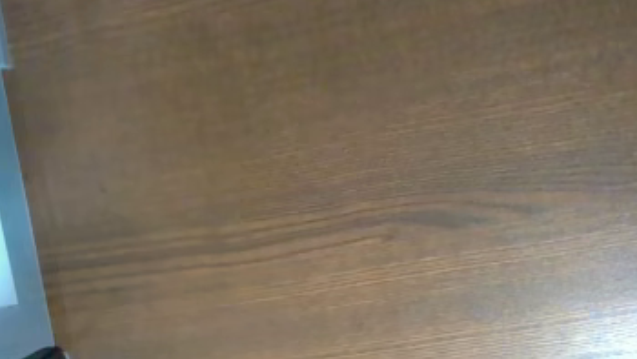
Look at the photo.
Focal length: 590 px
- Not the pixel distance, the real one: how far is the spot at pixel 268,170 from the spot at pixel 244,246? Report lengths in meters.
- about 0.055 m
- what depth is the spot at pixel 122,4 at
Report lengths in meters.
- about 0.411 m
- How far does the spot at pixel 102,288 lie from the point of view of this shot? Report lengths in meters.
- about 0.426 m
- How far is the spot at pixel 184,358 from me, looking through this camera? Report lengths in meters.
- about 0.420 m
